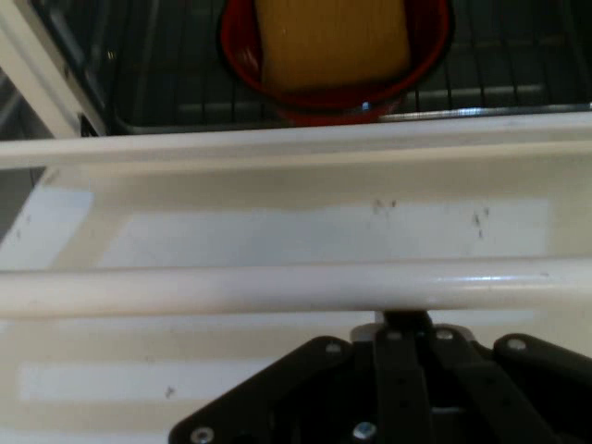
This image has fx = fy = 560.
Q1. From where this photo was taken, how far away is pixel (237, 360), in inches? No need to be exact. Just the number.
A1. 15

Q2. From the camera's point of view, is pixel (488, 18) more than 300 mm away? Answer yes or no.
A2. Yes.

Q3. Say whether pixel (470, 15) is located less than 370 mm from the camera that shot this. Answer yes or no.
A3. No.

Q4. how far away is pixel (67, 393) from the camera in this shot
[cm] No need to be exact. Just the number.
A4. 38

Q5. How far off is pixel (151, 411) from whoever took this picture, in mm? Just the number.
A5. 371

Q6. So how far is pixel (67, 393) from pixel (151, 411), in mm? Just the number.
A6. 61

